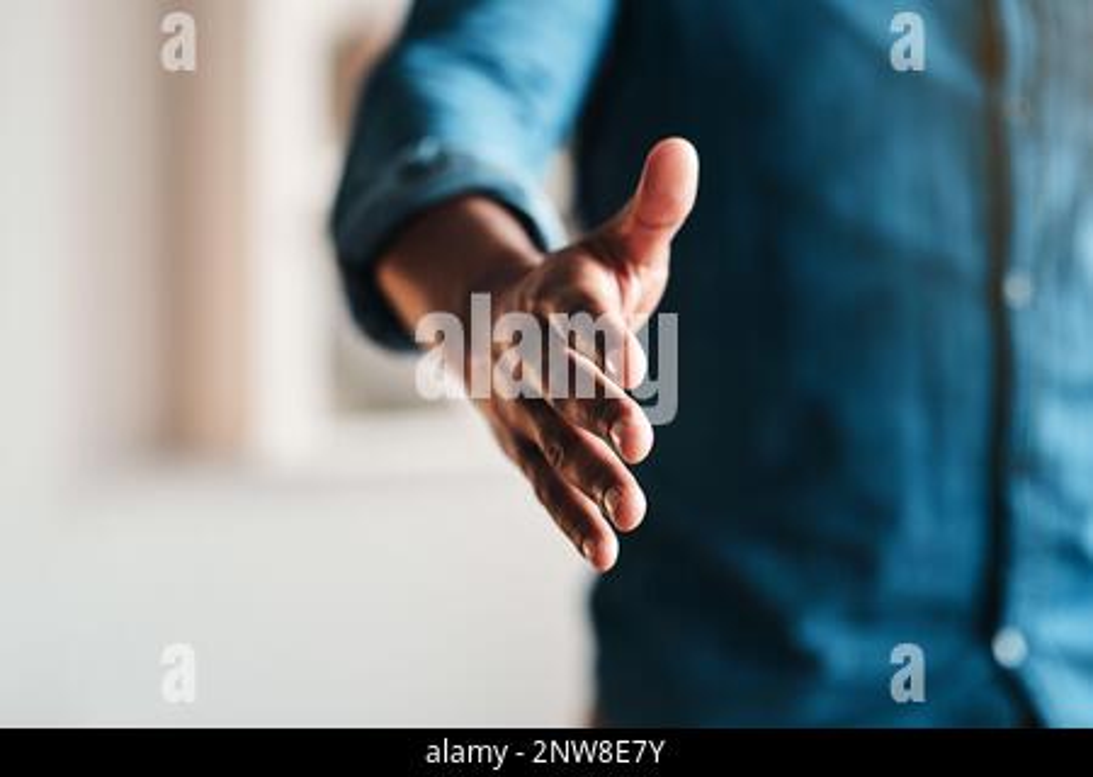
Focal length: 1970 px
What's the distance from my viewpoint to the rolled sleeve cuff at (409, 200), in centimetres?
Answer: About 105.3 centimetres from the camera.
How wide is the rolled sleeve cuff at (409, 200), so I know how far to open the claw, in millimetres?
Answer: Best guess: 105 millimetres.
